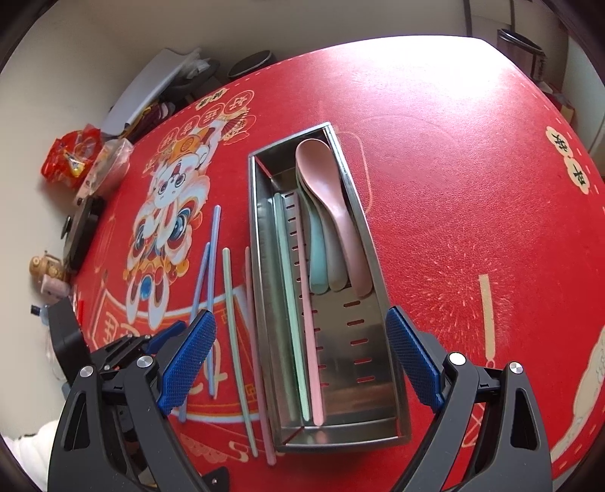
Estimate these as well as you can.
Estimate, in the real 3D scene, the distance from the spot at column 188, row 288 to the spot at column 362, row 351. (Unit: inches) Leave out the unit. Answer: 8.3
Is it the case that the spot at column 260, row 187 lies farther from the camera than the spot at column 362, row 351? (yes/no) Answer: yes
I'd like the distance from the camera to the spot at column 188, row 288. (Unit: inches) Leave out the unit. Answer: 10.3
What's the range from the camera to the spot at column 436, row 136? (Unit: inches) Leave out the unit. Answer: 8.1
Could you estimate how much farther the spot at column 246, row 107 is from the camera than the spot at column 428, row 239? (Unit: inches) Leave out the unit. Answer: 7.5
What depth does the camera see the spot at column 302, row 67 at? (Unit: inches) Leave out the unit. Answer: 14.3
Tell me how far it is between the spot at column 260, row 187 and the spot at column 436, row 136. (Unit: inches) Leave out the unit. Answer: 8.1
